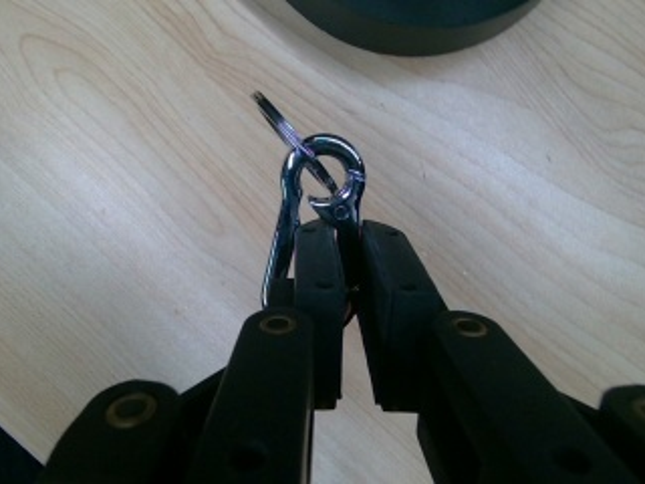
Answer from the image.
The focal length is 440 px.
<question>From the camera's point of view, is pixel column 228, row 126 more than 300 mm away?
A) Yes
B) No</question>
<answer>B) No</answer>
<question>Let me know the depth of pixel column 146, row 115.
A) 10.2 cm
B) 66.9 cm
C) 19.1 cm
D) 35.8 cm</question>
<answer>C) 19.1 cm</answer>
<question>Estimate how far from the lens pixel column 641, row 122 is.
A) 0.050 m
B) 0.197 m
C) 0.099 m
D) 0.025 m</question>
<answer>B) 0.197 m</answer>
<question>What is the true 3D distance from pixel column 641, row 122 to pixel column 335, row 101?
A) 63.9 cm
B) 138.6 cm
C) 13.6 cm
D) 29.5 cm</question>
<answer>C) 13.6 cm</answer>
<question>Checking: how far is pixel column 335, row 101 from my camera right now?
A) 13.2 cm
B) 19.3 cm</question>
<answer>B) 19.3 cm</answer>
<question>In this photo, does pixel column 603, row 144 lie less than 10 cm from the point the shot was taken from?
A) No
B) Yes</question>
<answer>A) No</answer>
